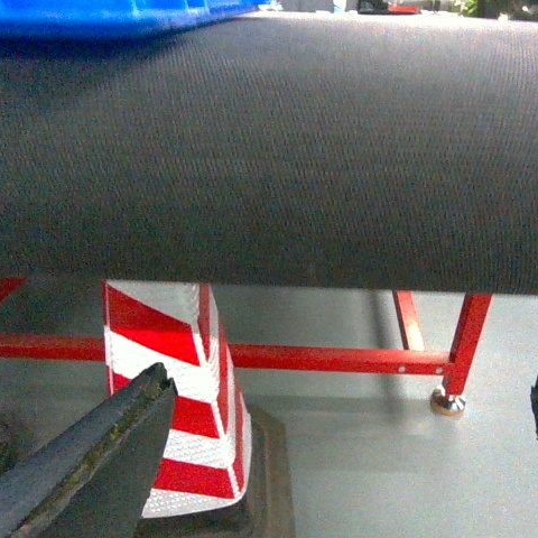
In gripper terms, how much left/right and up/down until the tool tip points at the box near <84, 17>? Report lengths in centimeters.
Move the gripper 7.4 centimeters to the left and 7.1 centimeters up.
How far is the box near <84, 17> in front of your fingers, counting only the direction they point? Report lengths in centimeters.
Approximately 6.7 centimeters.
